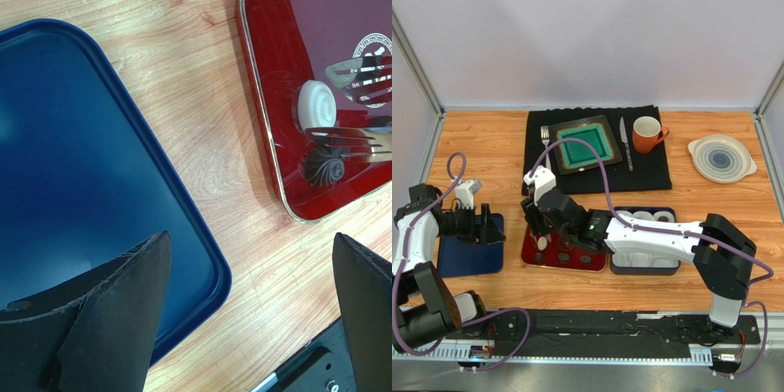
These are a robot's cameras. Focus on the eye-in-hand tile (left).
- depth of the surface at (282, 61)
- Around 22.7 centimeters.
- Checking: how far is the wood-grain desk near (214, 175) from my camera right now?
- Around 22.7 centimeters.
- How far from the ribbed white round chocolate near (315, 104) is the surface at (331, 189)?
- Around 6.8 centimeters.
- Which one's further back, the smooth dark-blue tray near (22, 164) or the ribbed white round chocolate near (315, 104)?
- The ribbed white round chocolate.
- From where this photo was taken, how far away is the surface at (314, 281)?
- Around 27.9 centimeters.
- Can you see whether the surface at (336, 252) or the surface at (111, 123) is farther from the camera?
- The surface at (111, 123).
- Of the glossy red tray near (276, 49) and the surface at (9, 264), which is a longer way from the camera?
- The glossy red tray near (276, 49).
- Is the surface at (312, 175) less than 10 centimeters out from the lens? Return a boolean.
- False
